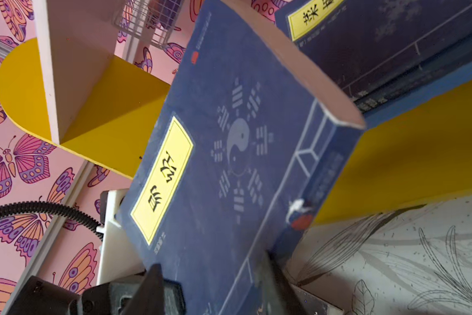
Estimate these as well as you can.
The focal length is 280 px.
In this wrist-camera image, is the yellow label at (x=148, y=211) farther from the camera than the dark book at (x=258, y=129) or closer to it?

Farther

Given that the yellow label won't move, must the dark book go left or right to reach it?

Left

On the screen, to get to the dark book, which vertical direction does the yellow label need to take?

Up

